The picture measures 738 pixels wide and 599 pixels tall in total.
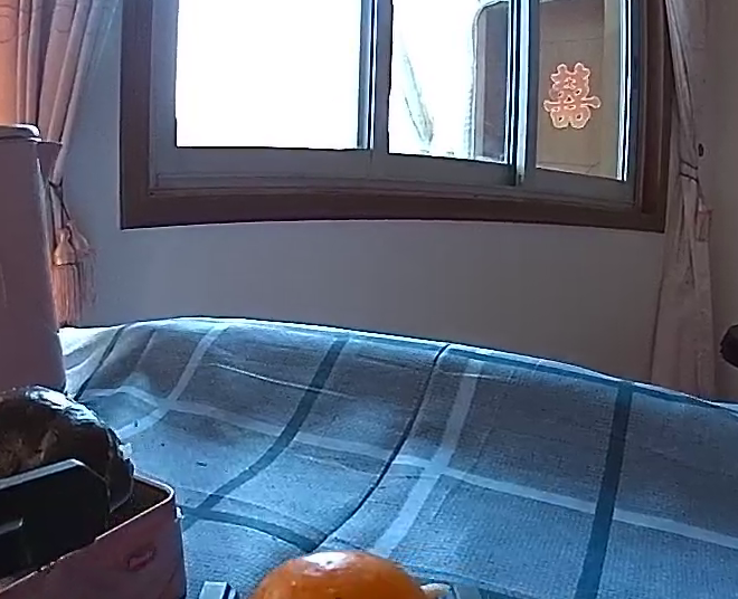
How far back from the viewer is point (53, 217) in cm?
106.3

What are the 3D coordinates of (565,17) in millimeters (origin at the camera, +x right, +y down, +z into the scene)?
(637, -943, 2057)

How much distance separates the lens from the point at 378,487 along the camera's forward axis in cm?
38.7

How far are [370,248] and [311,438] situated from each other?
1160 millimetres

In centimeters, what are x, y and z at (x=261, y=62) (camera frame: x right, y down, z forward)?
(-23.0, -53.6, 145.7)

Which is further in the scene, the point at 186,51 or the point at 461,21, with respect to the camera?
the point at 461,21

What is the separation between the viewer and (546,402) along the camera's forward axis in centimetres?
43.3

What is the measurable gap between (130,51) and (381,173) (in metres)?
0.681

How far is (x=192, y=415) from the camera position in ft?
1.547

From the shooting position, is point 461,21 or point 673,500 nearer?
point 673,500

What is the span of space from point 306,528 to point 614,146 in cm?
222.4

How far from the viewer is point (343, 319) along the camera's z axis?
1566 millimetres

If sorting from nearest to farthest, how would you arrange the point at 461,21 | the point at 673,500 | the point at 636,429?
the point at 673,500 → the point at 636,429 → the point at 461,21

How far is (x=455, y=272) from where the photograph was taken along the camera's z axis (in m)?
1.753

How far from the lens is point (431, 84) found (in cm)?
175.7

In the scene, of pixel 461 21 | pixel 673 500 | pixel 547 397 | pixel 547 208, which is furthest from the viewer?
pixel 547 208

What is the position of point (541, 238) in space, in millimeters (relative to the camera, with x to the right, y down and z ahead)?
(496, -185, 1943)

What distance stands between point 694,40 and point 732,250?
2.591 ft

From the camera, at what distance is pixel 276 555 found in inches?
12.18

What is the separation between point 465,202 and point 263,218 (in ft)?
1.892

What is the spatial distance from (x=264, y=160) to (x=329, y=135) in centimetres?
21.7

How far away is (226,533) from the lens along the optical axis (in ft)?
1.079
